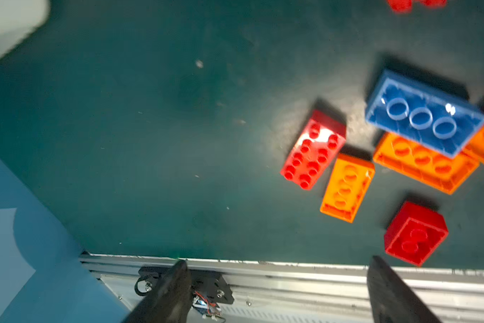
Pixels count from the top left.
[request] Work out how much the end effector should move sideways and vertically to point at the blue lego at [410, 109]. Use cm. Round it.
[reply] You'd go 9cm right and 3cm up.
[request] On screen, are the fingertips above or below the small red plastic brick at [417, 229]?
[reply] In the photo, the fingertips are below the small red plastic brick at [417, 229].
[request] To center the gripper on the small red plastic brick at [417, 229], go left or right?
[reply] Right for the small red plastic brick at [417, 229].
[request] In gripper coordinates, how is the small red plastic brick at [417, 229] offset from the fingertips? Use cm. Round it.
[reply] The gripper should go 13cm right, 7cm down and 9cm forward.
